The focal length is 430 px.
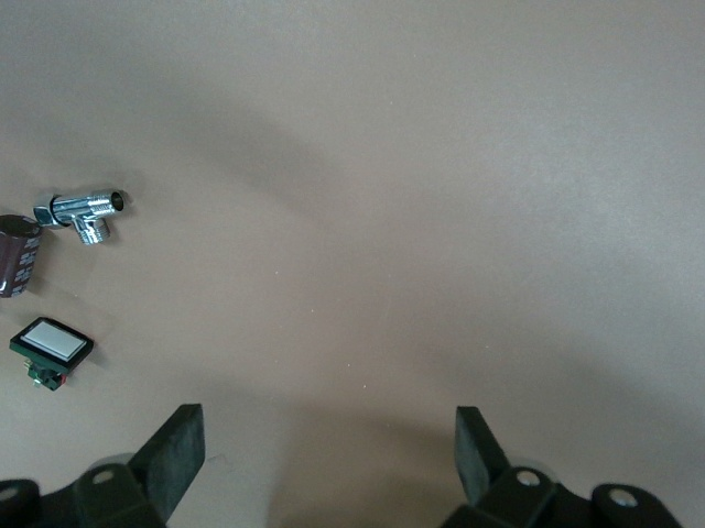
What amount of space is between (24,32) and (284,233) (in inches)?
8.41

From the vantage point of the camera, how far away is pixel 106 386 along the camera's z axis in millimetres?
394

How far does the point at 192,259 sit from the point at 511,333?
0.863ft

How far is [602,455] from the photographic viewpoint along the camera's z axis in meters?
0.39

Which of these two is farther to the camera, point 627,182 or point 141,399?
point 141,399

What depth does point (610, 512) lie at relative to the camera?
0.09m

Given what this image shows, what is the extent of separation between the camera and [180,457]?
13.0cm

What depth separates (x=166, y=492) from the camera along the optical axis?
122mm

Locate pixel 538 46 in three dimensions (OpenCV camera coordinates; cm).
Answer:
(11.4, -13.9, 26.5)

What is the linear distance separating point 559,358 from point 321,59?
0.29 metres

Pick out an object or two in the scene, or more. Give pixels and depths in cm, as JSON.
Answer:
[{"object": "chrome fitting", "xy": [83, 210], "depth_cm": 30.6}, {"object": "brown cylinder", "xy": [17, 256], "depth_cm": 32.0}, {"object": "white switch", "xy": [50, 343], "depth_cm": 34.9}]

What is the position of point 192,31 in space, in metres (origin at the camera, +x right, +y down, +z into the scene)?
(-0.106, -0.154, 0.273)

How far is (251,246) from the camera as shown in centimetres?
32.9

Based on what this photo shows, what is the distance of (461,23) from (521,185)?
11.3 centimetres

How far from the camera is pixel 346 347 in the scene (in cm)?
36.0

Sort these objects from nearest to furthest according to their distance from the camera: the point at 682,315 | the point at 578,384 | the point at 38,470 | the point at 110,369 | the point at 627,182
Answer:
the point at 627,182 → the point at 682,315 → the point at 578,384 → the point at 110,369 → the point at 38,470

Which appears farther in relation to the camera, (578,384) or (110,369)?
(110,369)

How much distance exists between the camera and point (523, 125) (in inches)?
11.16
